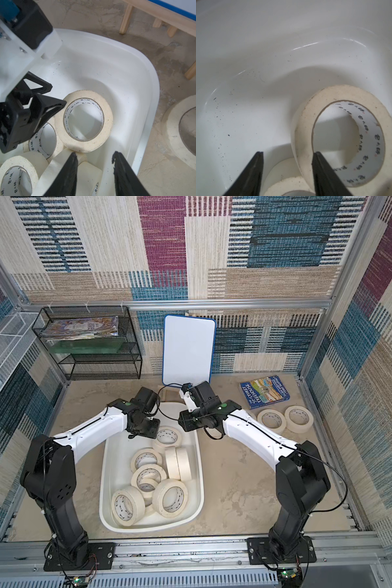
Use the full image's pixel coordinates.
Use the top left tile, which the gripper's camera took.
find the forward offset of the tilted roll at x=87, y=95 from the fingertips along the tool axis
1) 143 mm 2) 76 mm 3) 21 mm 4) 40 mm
1
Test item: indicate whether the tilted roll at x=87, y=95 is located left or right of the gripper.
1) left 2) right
1
